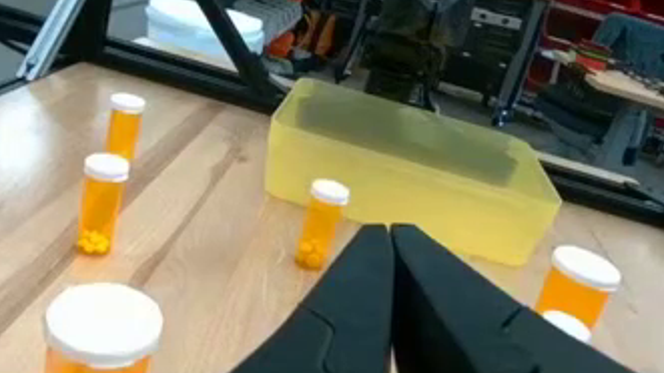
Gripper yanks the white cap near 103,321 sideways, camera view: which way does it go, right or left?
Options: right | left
right
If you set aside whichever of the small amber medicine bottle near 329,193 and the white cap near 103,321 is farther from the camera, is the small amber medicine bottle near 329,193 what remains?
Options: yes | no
no
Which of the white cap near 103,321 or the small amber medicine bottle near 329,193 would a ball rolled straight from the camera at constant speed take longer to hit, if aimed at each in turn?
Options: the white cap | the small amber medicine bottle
the small amber medicine bottle
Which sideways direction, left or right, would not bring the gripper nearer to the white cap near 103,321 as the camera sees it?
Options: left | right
right
